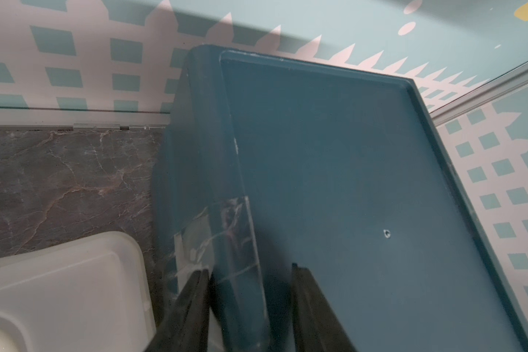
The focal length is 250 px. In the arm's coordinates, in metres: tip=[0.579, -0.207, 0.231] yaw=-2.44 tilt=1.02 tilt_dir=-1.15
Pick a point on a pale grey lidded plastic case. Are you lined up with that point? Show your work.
Pale grey lidded plastic case: at (25, 307)
Spot straight below the gripper: (247, 286)
Error right in the image: about -0.089 m
Error up in the image: about -0.010 m
Image right, in the arm's axes = (cos(yaw), sin(yaw)) = (cos(-2.44), sin(-2.44)) = (-0.764, -0.645)
Image up, in the arm's axes = (-sin(yaw), cos(yaw)) = (0.645, -0.764)
Move = error right * image right + error up * image up = -0.089 * (-0.764, -0.645) + (-0.010) * (0.645, -0.764) = (0.062, 0.065) m
Goal = tip + move = (0.579, -0.207) + (0.062, 0.065) = (0.641, -0.142) m
Distance to move = sqrt(0.062^2 + 0.065^2) = 0.090 m
Lined up (within 0.02 m)? 0.090 >= 0.02, so no
